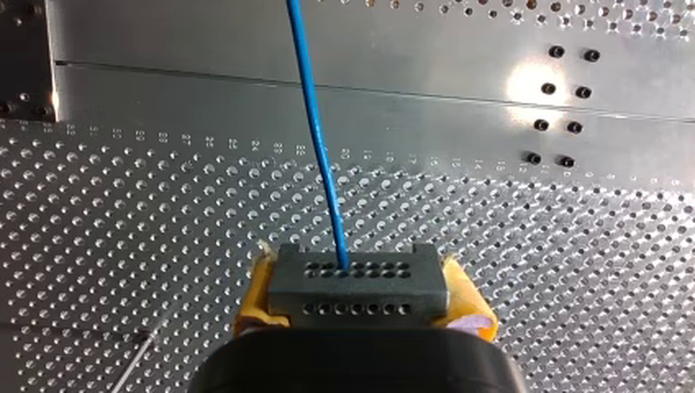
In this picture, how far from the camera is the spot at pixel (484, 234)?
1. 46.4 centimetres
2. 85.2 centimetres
1. 46.4 centimetres
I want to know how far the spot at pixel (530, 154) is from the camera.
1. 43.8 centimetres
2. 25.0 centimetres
1. 43.8 centimetres
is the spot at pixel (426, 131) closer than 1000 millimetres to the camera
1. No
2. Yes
2. Yes
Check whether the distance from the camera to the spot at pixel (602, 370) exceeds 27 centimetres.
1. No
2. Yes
2. Yes
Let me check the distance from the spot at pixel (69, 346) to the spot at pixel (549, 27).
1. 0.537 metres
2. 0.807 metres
1. 0.537 metres
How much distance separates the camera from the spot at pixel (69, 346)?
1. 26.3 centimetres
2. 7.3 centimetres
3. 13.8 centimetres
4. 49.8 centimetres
4. 49.8 centimetres
